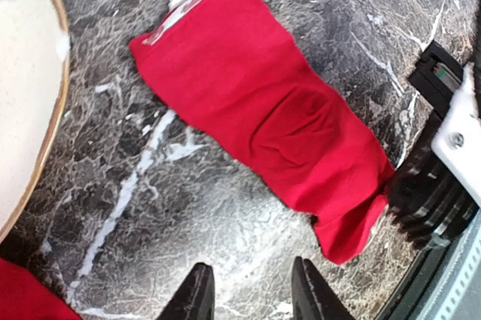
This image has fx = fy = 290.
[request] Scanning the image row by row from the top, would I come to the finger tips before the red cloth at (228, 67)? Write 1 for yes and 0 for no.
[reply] 0
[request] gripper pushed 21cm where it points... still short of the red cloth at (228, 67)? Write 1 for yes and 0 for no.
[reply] 0
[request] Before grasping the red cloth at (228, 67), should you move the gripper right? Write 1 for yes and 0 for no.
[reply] 0
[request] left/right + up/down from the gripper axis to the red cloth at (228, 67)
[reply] 1.2cm to the left, 4.4cm up
